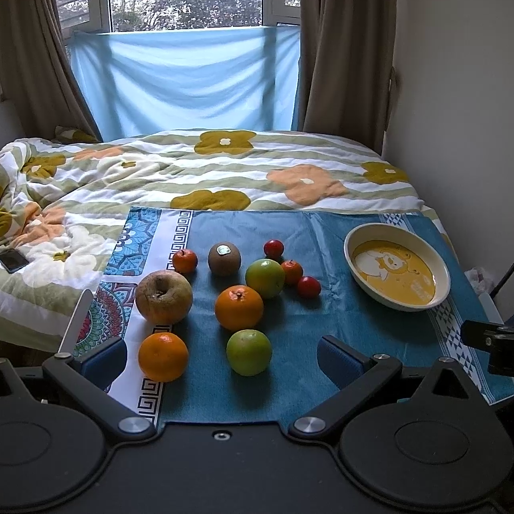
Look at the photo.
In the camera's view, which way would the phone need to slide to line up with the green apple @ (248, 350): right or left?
right
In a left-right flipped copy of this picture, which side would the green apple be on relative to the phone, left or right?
left
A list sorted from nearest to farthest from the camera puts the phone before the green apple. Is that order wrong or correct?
wrong
